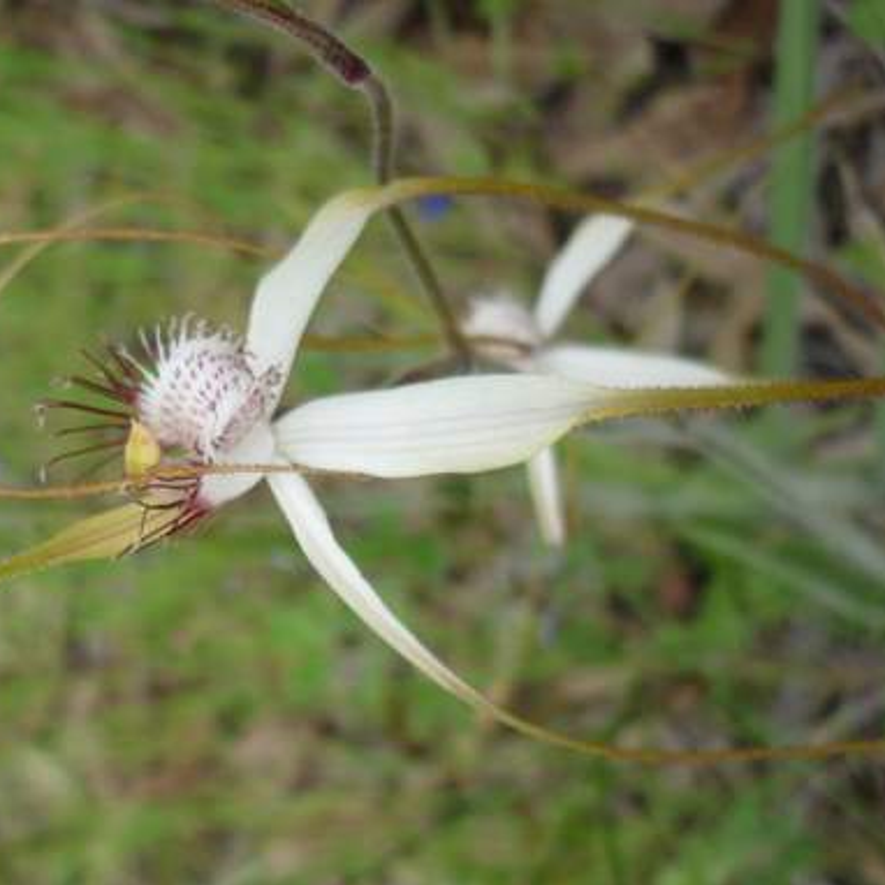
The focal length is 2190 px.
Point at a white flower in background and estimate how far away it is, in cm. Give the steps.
Pixel: (571, 360)
Edge pixels: (561, 543), (582, 221)
Apparent span = √((582 − 561)² + (543 − 221)²) = 323 px
Physical span ≈ 3.7 cm
Depth = focal length × physical span ÷ apparent span = 2190 × 3.7 ÷ 323 = 25.1 cm
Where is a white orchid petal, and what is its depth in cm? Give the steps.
Pixel: (436, 425)
Edge pixels: (279, 443), (612, 395)
Apparent span = √((612 − 279)² + (443 − 395)²) = 336 px
Physical span ≈ 3.0 cm
Depth = focal length × physical span ÷ apparent span = 2190 × 3.0 ÷ 336 = 19.6 cm
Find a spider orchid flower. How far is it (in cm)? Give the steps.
Pixel: (334, 432)
Edge pixels: (47, 404), (719, 381)
Apparent span = √((719 − 47)² + (404 − 381)²) = 672 px
Physical span ≈ 6.3 cm
Depth = focal length × physical span ÷ apparent span = 2190 × 6.3 ÷ 672 = 20.5 cm
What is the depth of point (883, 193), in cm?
32.0
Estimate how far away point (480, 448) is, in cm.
19.2
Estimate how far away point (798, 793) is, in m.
0.329
